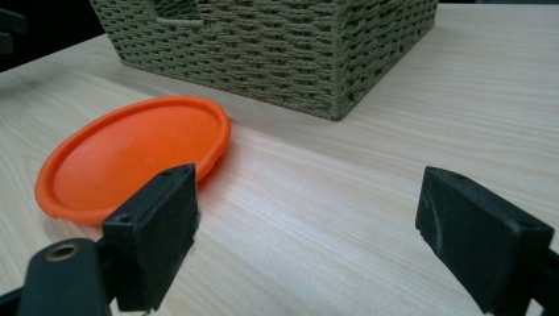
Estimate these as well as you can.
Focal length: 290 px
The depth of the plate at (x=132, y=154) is 24.8 centimetres.
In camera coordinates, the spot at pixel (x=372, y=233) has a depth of 16.3 centimetres.
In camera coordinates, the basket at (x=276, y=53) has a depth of 24.3 centimetres.
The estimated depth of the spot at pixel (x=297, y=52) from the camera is 22.9 centimetres.
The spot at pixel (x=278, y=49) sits 24.0 centimetres from the camera.
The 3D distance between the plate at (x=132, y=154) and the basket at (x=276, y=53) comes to 15.2 centimetres.
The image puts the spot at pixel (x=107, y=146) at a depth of 25.4 centimetres.
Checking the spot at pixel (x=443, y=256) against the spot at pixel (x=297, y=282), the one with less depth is the spot at pixel (x=443, y=256).
